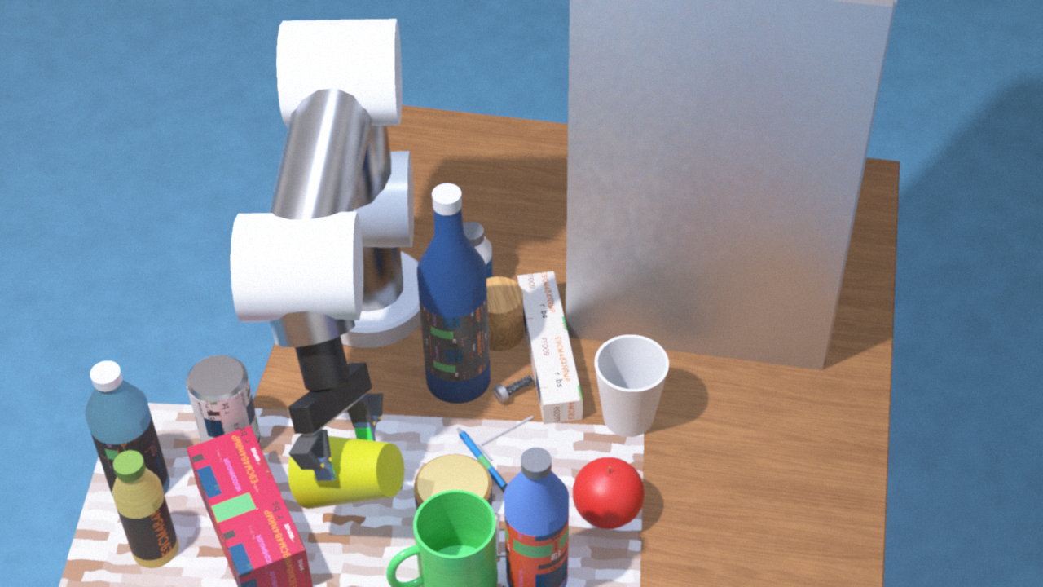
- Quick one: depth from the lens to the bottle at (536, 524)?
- ~160 cm
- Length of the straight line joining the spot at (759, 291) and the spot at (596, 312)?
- ~20 cm
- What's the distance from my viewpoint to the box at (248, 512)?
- ~170 cm
